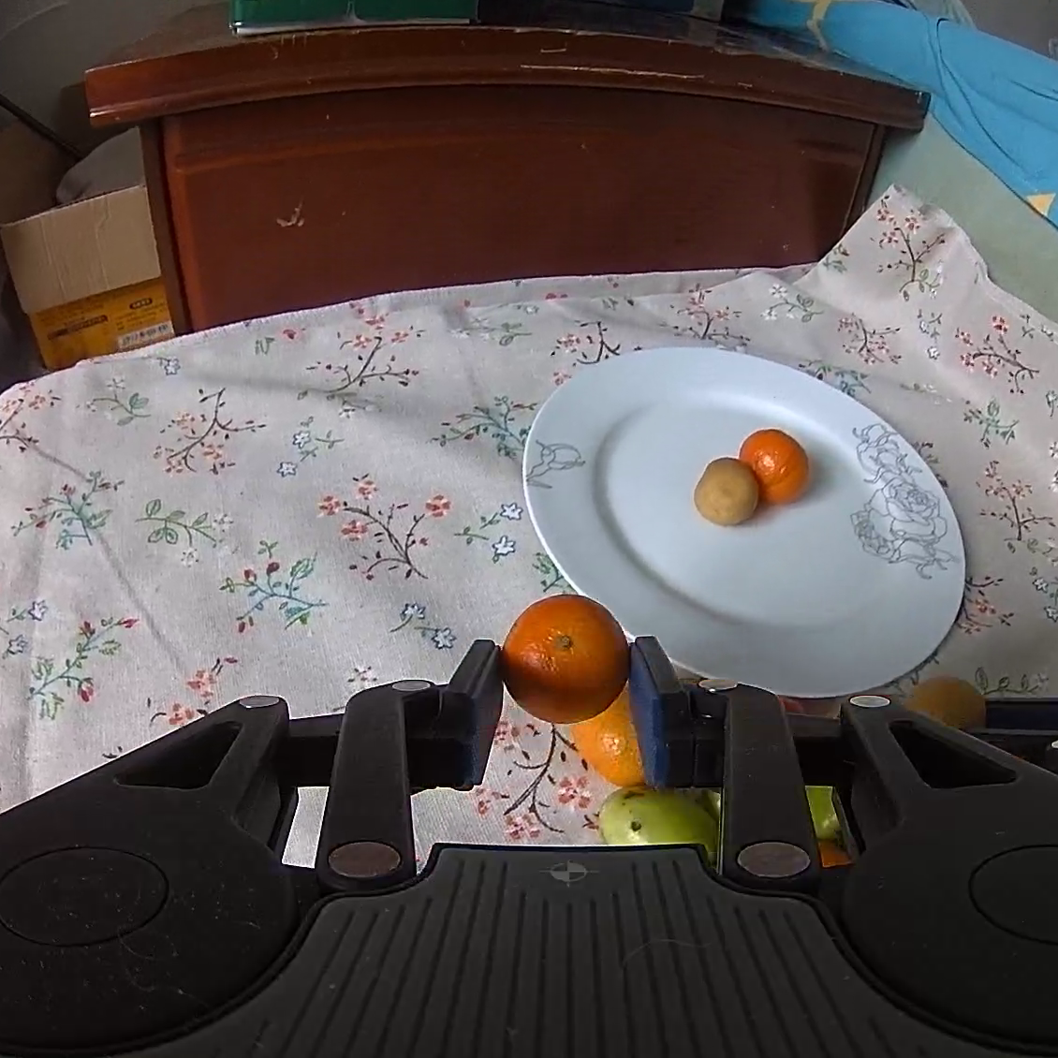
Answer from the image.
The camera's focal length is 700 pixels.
Query: The small tan round fruit at (727, 493) narrower than 0.01m?
Result: No
Query: Would the small tan round fruit at (727, 493) have to shift to the right or to the left to be centred horizontally in the shot?
Result: Left
Query: Tell me whether the tangerine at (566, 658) needs to go down or up in the image to reach the small tan round fruit at (727, 493).
Result: Up
Query: Benchmarked against the tangerine, is the small tan round fruit at (727, 493) farther or closer from the viewer's standpoint?
Result: Farther
